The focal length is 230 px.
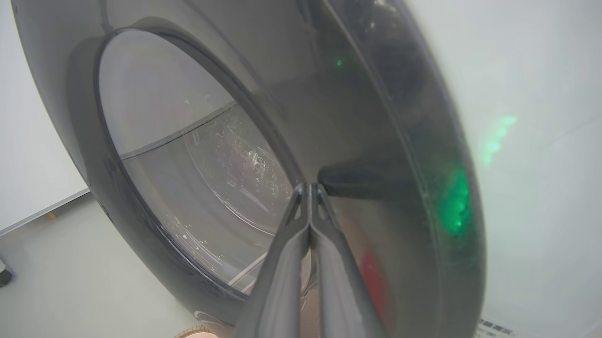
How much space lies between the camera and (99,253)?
0.680 meters

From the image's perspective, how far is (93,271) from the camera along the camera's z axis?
630 millimetres

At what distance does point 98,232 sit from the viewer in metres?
0.747

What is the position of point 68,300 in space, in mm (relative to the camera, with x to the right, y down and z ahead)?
(-582, 339, 555)

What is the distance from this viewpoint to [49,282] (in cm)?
59.2

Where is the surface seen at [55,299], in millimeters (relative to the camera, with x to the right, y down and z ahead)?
(-618, 339, 554)

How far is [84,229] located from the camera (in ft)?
2.479

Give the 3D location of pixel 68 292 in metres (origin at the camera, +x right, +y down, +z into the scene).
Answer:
(-0.598, 0.327, 0.573)

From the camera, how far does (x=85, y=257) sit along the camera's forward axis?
2.182ft

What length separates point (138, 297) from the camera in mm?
571

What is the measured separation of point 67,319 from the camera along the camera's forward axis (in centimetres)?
51.5

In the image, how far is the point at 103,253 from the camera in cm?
68.2
